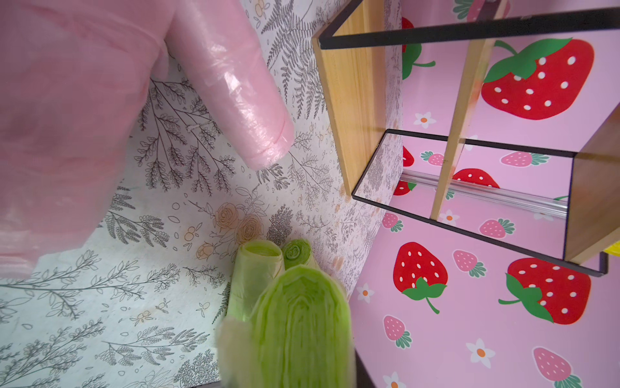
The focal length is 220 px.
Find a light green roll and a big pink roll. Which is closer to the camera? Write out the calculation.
Light green roll: at (298, 249), depth ≈ 31.1 cm
Big pink roll: at (211, 39), depth ≈ 13.0 cm
Compare the depths: 13.0 < 31.1
Answer: big pink roll
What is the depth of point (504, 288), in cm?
62.0
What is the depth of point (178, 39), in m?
0.13
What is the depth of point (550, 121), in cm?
50.0
